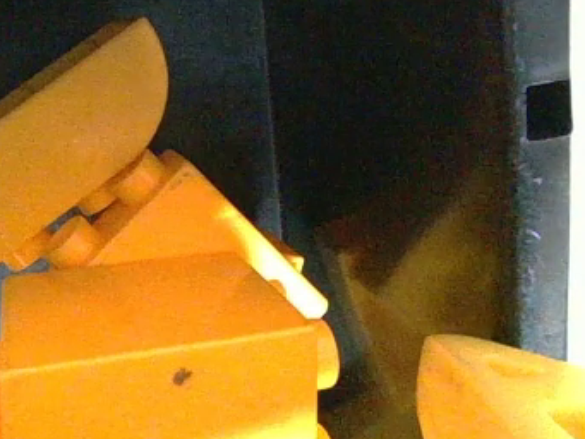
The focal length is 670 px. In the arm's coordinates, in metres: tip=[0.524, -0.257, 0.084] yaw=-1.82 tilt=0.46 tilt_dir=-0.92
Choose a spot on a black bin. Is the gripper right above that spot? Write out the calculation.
Black bin: pixel (386, 36)
Where the gripper would land: (216, 367)
Error right in the picture: about 0.033 m
Error up in the picture: about 0.045 m
Picture right, in the arm's axes = (cos(yaw), sin(yaw)) = (cos(-1.82), sin(-1.82)) = (-0.247, -0.969)
Picture up, in the arm's axes = (-sin(yaw), cos(yaw)) = (0.969, -0.247)
Move = error right * picture right + error up * picture up = 0.033 * (-0.247, -0.969) + 0.045 * (0.969, -0.247) = (0.035, -0.043) m
Target = tip + move = (0.524, -0.257) + (0.035, -0.043) = (0.559, -0.300) m
Length of the move = sqrt(0.035^2 + (-0.043)^2) = 0.055 m
Lined up (within 0.02 m)? 0.055 >= 0.02, so no
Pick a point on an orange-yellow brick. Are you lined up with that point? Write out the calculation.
Orange-yellow brick: pixel (156, 371)
Where the gripper would land: (216, 367)
Error right in the picture: about -0.010 m
Error up in the picture: about 0.005 m
Picture right, in the arm's axes = (cos(yaw), sin(yaw)) = (cos(-1.82), sin(-1.82)) = (-0.247, -0.969)
Picture up, in the arm's axes = (-sin(yaw), cos(yaw)) = (0.969, -0.247)
Move = error right * picture right + error up * picture up = -0.010 * (-0.247, -0.969) + 0.005 * (0.969, -0.247) = (0.007, 0.008) m
Target = tip + move = (0.524, -0.257) + (0.007, 0.008) = (0.531, -0.249) m
Length of the move = sqrt(0.007^2 + 0.008^2) = 0.011 m
Lined up (within 0.02 m)? 0.011 < 0.02, so yes
